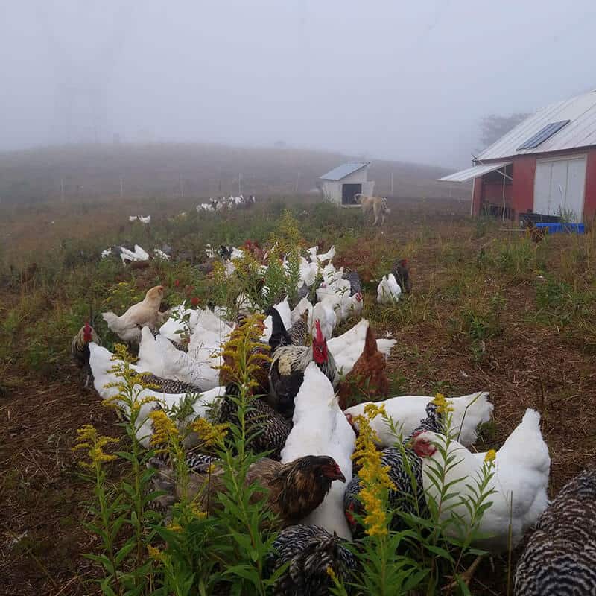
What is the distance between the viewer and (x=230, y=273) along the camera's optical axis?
639 cm

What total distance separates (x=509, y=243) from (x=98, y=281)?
679cm

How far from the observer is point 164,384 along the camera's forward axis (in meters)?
3.66

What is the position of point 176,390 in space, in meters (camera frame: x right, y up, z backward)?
(-0.93, -0.71, -3.63)

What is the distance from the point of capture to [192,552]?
5.50ft

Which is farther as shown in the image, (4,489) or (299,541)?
(4,489)

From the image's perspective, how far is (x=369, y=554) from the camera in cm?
147

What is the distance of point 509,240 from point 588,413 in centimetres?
615

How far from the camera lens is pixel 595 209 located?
1436 cm

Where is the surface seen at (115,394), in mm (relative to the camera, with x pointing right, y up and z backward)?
(-1356, -715, -3512)

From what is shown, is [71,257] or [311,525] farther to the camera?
[71,257]

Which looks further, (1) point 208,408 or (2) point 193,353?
(2) point 193,353

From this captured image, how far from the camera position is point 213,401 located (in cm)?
316

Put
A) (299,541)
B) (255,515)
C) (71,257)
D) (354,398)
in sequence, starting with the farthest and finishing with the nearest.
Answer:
(71,257) → (354,398) → (299,541) → (255,515)

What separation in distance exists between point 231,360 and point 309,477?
172 centimetres

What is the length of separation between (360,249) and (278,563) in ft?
27.4

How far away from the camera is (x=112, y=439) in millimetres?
1782

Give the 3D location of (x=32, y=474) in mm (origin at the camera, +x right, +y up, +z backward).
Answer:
(-1763, -1175, -3145)

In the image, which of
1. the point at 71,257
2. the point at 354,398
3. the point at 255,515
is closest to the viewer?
the point at 255,515

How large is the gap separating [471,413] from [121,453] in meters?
2.21

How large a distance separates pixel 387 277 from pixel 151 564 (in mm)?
5255

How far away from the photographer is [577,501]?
6.73 ft

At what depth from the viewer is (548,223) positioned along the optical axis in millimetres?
11773
